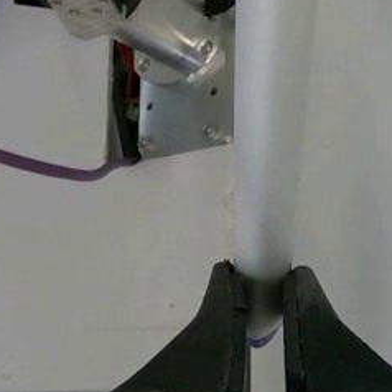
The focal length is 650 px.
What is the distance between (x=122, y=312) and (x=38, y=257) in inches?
4.21

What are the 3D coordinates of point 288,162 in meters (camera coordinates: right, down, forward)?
(0.018, -0.006, 0.121)

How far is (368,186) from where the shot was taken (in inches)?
15.37

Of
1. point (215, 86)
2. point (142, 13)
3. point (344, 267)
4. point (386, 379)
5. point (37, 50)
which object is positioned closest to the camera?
point (386, 379)

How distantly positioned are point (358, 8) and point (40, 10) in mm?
323

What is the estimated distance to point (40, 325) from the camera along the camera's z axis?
0.545 m

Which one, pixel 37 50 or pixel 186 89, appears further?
pixel 37 50

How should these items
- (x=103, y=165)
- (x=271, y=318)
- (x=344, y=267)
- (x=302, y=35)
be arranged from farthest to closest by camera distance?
(x=103, y=165)
(x=344, y=267)
(x=271, y=318)
(x=302, y=35)

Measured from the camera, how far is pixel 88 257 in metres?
0.523

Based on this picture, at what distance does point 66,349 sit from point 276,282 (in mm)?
414

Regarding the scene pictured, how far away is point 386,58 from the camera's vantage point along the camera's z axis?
395 millimetres

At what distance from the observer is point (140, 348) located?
1.559ft

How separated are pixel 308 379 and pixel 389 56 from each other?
1.141 ft

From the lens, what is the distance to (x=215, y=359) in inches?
3.62

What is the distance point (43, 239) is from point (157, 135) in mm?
145

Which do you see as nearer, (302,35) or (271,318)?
(302,35)

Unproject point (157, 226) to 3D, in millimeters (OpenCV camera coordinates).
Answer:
(-27, 22, 484)

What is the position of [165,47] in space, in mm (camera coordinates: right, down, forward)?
(-20, -104, 458)

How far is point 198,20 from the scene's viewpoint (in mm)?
460

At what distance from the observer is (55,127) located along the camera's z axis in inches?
22.61

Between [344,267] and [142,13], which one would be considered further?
[142,13]

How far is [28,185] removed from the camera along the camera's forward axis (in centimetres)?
58.2

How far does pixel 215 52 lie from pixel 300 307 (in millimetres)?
372
